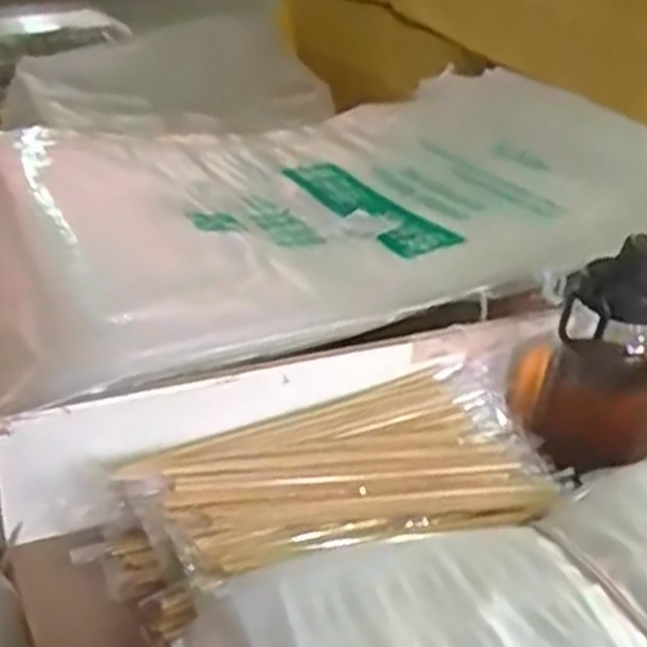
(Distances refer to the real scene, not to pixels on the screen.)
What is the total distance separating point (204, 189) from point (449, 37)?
1011mm

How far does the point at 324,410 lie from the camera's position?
677mm

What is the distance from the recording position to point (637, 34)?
5.154ft

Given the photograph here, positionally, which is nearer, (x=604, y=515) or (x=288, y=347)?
(x=604, y=515)

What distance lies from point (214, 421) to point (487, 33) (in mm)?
1262

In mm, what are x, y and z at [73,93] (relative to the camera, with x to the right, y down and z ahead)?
(-393, -362, 1476)

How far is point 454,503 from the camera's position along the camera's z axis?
2.000 ft

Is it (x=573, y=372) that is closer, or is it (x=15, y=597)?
(x=15, y=597)

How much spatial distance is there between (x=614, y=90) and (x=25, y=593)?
54.44 inches

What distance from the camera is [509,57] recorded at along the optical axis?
170.2 cm

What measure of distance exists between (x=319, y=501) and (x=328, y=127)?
611 millimetres

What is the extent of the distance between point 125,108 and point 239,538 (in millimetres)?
1156

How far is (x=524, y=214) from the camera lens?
85.0cm

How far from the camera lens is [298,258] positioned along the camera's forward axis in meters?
0.77

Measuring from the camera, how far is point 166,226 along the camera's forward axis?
32.72 inches

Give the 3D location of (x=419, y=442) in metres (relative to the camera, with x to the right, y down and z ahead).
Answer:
(0.069, 0.085, 0.650)

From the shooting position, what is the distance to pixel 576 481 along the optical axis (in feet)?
2.17

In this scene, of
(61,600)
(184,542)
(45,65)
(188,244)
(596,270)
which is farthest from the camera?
(45,65)

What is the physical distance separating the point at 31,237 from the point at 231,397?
0.27m

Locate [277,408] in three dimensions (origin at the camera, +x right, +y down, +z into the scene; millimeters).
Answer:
(-34, 62, 671)

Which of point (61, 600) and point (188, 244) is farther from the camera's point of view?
point (188, 244)

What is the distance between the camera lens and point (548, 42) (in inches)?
65.40

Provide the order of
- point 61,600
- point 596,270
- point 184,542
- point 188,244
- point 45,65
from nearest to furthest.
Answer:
point 184,542, point 61,600, point 596,270, point 188,244, point 45,65
